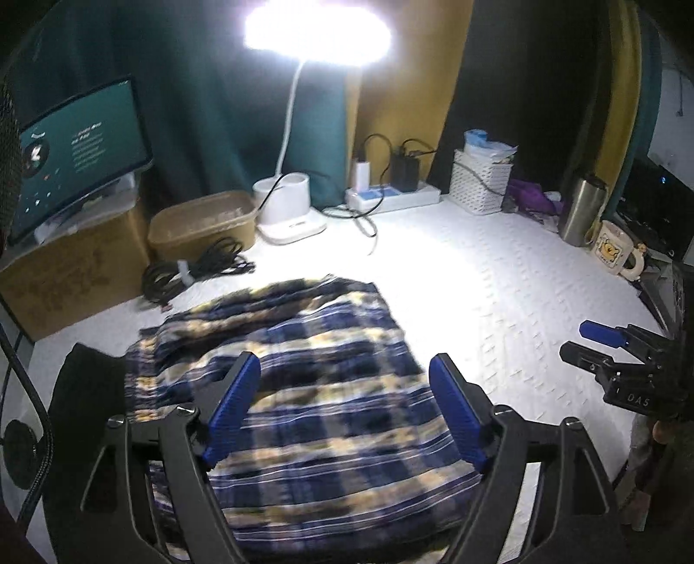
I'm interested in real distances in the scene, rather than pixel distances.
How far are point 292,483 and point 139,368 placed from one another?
0.13 meters

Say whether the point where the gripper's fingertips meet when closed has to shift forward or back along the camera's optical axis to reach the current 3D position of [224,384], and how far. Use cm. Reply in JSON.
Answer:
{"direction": "back", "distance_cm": 4.6}

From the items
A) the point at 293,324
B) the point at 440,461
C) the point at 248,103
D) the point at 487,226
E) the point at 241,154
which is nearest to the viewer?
the point at 440,461

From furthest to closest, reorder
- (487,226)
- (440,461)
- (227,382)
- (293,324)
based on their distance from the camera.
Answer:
(487,226) → (293,324) → (440,461) → (227,382)

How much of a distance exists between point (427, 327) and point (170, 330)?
0.24 m

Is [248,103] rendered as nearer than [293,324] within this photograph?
No

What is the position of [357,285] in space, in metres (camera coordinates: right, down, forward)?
(0.011, -0.001, 0.249)

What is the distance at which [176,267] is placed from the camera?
0.28 meters

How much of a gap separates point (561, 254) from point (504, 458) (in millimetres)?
528

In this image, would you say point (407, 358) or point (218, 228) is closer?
point (407, 358)

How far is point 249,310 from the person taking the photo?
0.632 feet

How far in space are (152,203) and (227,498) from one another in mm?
426

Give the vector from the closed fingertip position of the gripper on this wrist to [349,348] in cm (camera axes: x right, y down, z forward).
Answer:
(0.4, 1.1, 6.2)

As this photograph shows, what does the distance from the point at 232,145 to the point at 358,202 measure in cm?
23.3

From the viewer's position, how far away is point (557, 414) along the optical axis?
182 mm

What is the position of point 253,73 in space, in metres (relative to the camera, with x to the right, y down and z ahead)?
(-0.120, -0.280, 0.250)

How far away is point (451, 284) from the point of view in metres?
0.32

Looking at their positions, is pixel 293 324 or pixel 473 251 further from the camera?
pixel 473 251

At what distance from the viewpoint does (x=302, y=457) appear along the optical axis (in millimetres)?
133

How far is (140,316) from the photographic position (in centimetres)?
25.1

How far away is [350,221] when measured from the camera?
43.6 cm

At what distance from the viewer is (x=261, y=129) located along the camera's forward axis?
32.8cm

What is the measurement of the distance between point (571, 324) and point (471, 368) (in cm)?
19.6

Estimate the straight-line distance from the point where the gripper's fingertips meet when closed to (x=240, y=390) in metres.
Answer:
0.06

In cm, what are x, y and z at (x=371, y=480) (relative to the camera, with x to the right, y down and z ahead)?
(1.6, 11.4, 12.5)

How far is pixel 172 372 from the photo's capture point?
14.5cm

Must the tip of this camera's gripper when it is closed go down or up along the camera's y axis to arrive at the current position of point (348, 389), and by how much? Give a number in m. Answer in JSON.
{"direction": "down", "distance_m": 0.038}
